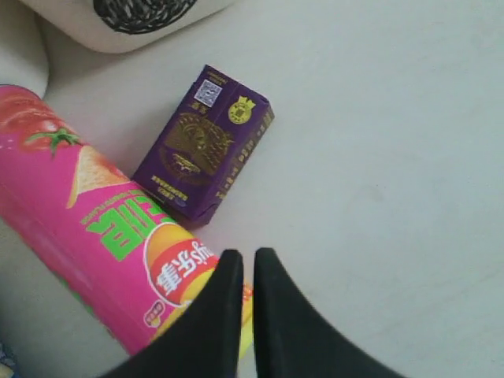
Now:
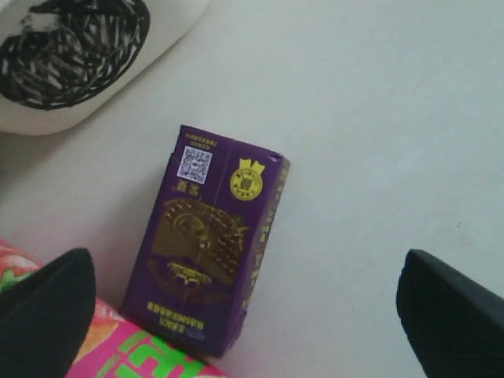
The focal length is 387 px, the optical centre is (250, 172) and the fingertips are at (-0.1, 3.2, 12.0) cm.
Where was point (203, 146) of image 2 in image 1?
[217, 82]
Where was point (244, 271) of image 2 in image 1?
[223, 170]
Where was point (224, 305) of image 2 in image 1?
[204, 188]
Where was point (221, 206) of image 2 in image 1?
[218, 124]
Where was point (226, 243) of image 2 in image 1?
[216, 148]
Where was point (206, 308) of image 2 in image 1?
[192, 187]
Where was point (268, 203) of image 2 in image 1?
[251, 133]
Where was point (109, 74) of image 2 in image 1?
[164, 19]
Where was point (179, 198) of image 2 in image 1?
[191, 113]
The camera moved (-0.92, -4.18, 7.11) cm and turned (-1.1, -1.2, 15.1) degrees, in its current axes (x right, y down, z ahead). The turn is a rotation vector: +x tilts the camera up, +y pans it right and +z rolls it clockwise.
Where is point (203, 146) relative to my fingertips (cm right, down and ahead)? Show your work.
Same point in image 1: (217, 82)
Lens distortion: small
With the camera's turn undone = (217, 82) rotated by (1.1, 1.2, -15.1) degrees = (202, 85)
Shift in y = 85 − 146 = -61 px
Pixels from centre = 85 − 172 = -87 px
Depth = (focal length × move down − pixels from centre × move ahead) ÷ shift = (387 × (-4.18) − (-87) × 7.11) ÷ (-61) = (-1617.66 − (-618.57)) ÷ (-61) = -999.09 ÷ (-61) = 16.4 cm
Right of the camera = (x − centre x) × depth ÷ focal length = (203 − 250) × 16.4 ÷ 387 = -2.0 cm
Down from the camera = (y − centre y) × depth ÷ focal length = (146 − 172) × 16.4 ÷ 387 = -1.1 cm
Offset = (right, down, depth) − fingertips = (-2.0, -1.1, 16.4) − (-0.1, 3.2, 12.0) = (-1.9, -4.3, 4.4) cm
Between the fingers? no
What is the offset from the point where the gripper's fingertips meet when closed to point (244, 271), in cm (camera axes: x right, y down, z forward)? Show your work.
Same point in image 1: (223, 170)
Lens distortion: small
With the camera's turn undone = (223, 170) rotated by (1.1, 1.2, -15.1) degrees = (230, 169)
Shift in y = 169 − 271 = -102 px
Pixels from centre = 169 − 172 = -3 px
Depth = (focal length × move down − pixels from centre × move ahead) ÷ shift = (387 × (-4.18) − (-3) × 7.11) ÷ (-102) = (-1617.66 − (-21.33)) ÷ (-102) = -1596.33 ÷ (-102) = 15.7 cm
Right of the camera = (x − centre x) × depth ÷ focal length = (244 − 250) × 15.7 ÷ 387 = -0.2 cm
Down from the camera = (y − centre y) × depth ÷ focal length = (271 − 172) × 15.7 ÷ 387 = 4.0 cm
Offset = (right, down, depth) − fingertips = (-0.2, 4.0, 15.7) − (-0.1, 3.2, 12.0) = (-0.1, 0.8, 3.7) cm
Between the fingers? no
